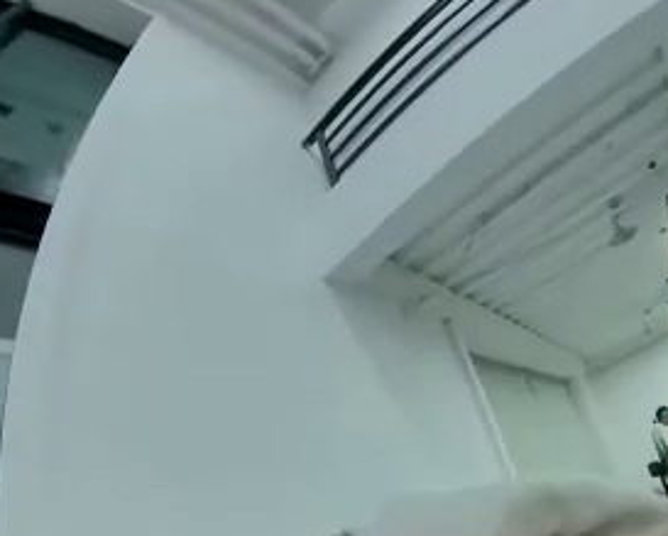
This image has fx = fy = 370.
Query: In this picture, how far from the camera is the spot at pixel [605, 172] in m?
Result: It's roughly 1.88 meters from the lens.
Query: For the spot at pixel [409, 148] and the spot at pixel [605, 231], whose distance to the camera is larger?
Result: The spot at pixel [605, 231] is further.
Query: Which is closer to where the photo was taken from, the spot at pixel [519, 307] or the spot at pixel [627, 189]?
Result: The spot at pixel [627, 189] is in front.
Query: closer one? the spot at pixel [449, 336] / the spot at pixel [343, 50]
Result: The spot at pixel [449, 336] is the nearer one.
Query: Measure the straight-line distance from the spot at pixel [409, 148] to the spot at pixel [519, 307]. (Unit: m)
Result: Somewhere around 2.15 meters.
